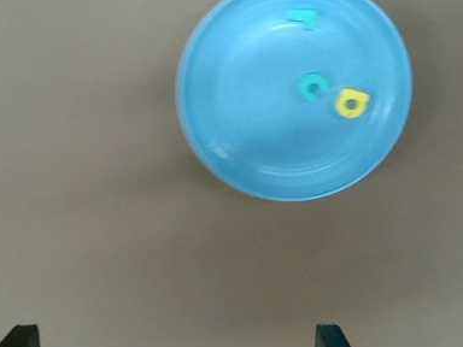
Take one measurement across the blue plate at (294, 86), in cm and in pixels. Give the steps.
Actual size ≈ 19.6 cm
Edges: (176, 88), (410, 88)
Size in the image = 410 − 176 = 234 px
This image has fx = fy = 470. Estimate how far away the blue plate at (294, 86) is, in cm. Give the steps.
Depth = focal length × actual size ÷ size in the image = 470 × 19.6 ÷ 234 = 39.4 cm
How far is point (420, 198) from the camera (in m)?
0.446
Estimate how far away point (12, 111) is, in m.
0.456
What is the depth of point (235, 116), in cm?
42.8
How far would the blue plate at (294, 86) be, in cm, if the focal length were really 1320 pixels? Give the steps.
Depth = focal length × actual size ÷ size in the image = 1320 × 19.6 ÷ 234 = 110.6 cm
